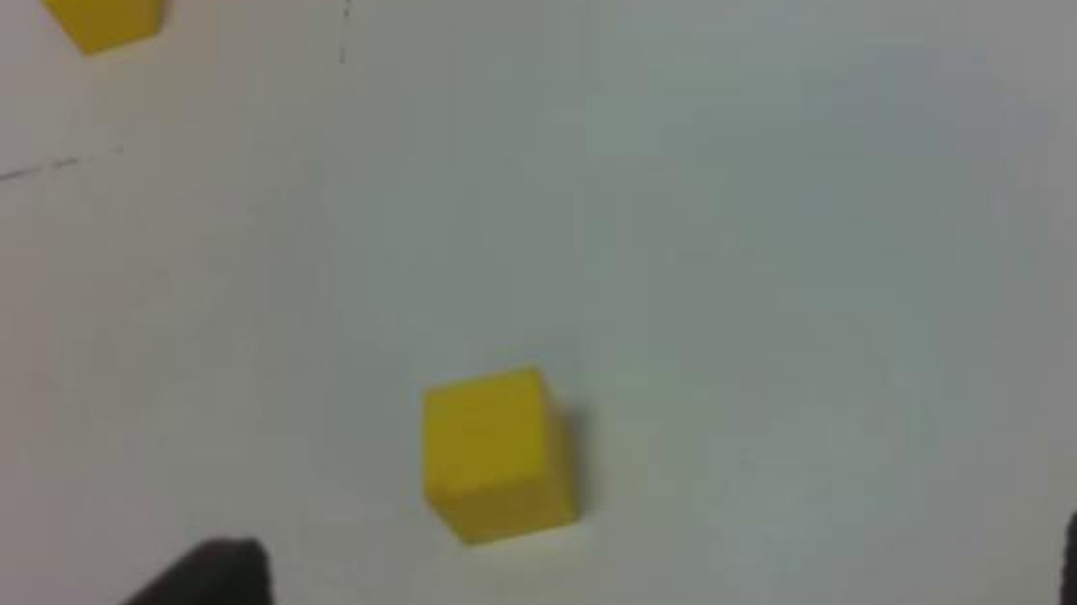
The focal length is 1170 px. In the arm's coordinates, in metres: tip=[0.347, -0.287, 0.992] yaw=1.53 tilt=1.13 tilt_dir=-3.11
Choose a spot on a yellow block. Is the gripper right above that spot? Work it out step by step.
Yellow block: pixel (494, 432)
Spot straight below the gripper: below the image
Gap right in the image ≈ -0.065 m
Gap up in the image ≈ 0.160 m
Image right, in the arm's axes = (cos(yaw), sin(yaw)) = (cos(1.53), sin(1.53)) = (0.041, 0.999)
Image up, in the arm's axes = (-sin(yaw), cos(yaw)) = (-0.999, 0.041)
Move = gap right × image right + gap up × image up = -0.065 × (0.041, 0.999) + 0.160 × (-0.999, 0.041) = (-0.163, -0.058) m
Goal = tip + move = (0.347, -0.287) + (-0.163, -0.058) = (0.184, -0.345) m
Distance to move = √((-0.163)² + (-0.058)²) = 0.173 m
Lined up (within 0.02 m)? 0.173 ≥ 0.02, so no
